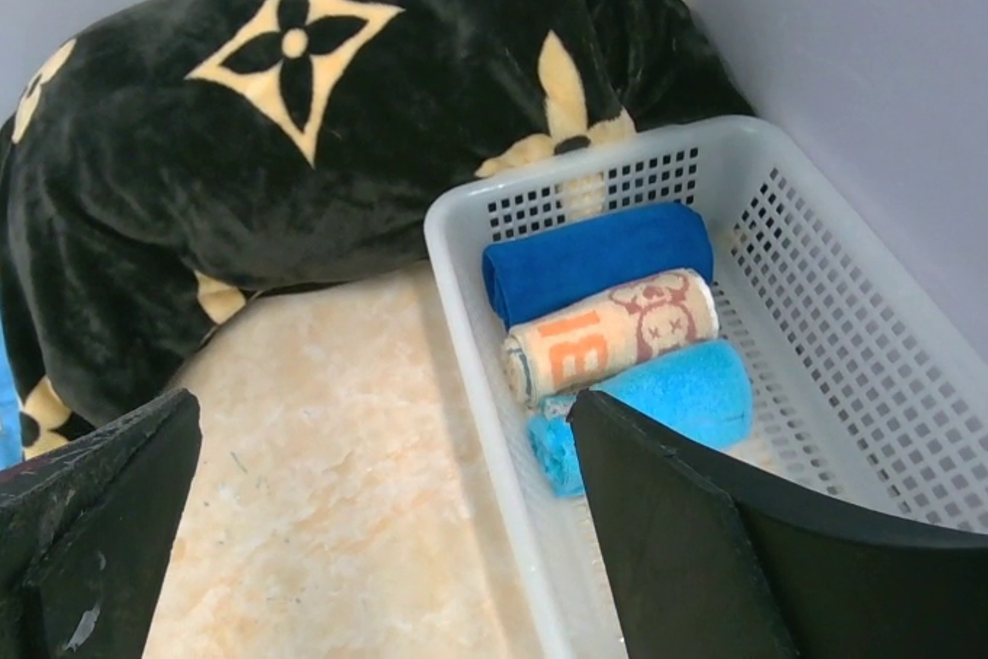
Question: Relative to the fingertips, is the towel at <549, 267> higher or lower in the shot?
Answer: Higher

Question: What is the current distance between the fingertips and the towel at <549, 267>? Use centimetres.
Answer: Around 32.5 cm

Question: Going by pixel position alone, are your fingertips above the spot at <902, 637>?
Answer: Yes

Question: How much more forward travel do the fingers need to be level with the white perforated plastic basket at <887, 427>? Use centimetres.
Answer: Around 10.9 cm

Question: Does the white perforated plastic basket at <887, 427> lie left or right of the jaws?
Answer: Right

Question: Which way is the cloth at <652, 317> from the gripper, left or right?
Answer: Right

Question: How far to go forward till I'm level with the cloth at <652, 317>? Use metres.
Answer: Around 0.186 m

